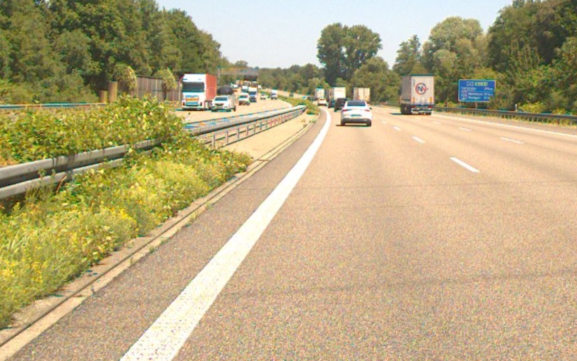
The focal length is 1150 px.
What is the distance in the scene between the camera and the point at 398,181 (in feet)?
69.8

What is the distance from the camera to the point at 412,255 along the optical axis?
37.4 feet

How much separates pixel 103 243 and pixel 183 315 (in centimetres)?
247

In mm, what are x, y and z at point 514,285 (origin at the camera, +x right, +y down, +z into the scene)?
(1883, 837, 9522)

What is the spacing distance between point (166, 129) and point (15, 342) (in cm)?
1450

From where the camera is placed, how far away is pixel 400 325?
785cm

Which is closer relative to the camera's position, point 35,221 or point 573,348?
point 573,348

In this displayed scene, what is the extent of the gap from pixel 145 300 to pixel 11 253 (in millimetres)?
1139

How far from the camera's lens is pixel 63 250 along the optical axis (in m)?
9.51

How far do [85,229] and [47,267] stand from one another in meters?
1.63

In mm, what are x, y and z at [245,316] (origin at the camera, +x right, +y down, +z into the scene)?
(-294, 912, 8276)

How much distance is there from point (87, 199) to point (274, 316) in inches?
219

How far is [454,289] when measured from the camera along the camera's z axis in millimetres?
9364

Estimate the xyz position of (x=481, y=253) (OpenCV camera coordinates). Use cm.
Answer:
(194, 70, 1150)

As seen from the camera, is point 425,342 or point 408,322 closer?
point 425,342

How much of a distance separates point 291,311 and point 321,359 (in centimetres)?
150

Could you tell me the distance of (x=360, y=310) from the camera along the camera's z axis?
330 inches

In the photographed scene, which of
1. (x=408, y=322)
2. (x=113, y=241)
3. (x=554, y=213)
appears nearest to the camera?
(x=408, y=322)

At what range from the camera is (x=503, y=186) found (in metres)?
20.1

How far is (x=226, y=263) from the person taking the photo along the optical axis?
10833 millimetres

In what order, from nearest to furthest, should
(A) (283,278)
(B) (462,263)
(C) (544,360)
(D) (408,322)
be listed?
(C) (544,360) < (D) (408,322) < (A) (283,278) < (B) (462,263)

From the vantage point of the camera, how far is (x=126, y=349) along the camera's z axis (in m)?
7.20

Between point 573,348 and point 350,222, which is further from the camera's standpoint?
point 350,222
